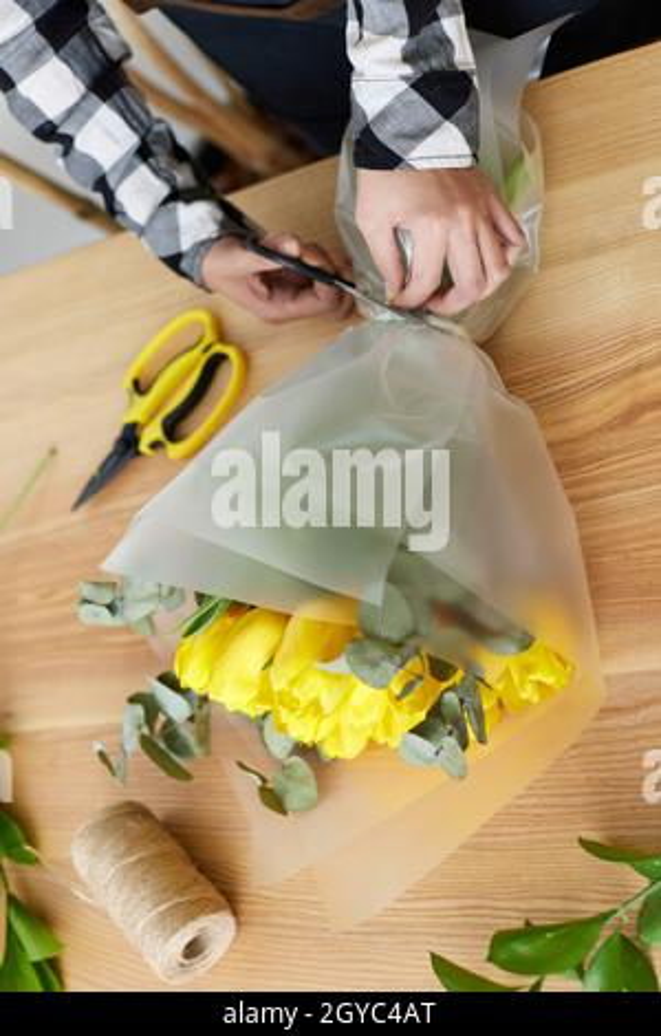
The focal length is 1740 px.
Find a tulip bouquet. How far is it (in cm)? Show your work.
Location: (327, 680)
Edge pixels: (80, 613), (569, 680)
Apparent span = sqrt((569 - 80)^2 + (680 - 613)^2) = 494 px
Real span ≈ 26.4 cm
Distance from the camera = focal length * real span / apparent span = 1740 * 26.4 / 494 = 93.0 cm
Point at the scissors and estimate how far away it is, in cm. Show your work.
Location: (318, 272)
Edge pixels: (223, 208), (424, 314)
Apparent span = sqrt((424 - 223)^2 + (314 - 208)^2) = 227 px
Real span ≈ 14.9 cm
Distance from the camera = focal length * real span / apparent span = 1740 * 14.9 / 227 = 114.2 cm
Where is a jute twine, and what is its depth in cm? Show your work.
Location: (153, 891)
Edge pixels: (93, 816), (210, 966)
Apparent span = sqrt((210 - 93)^2 + (966 - 816)^2) = 190 px
Real span ≈ 11.6 cm
Distance from the camera = focal length * real span / apparent span = 1740 * 11.6 / 190 = 106.2 cm
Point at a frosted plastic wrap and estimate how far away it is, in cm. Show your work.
Location: (358, 558)
Edge pixels: (351, 922), (483, 42)
Apparent span = sqrt((483 - 351)^2 + (922 - 42)^2) = 890 px
Real span ≈ 50.8 cm
Distance from the camera = focal length * real span / apparent span = 1740 * 50.8 / 890 = 99.3 cm
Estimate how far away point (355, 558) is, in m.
0.93
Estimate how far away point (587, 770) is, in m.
1.00
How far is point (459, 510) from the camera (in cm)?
96.0
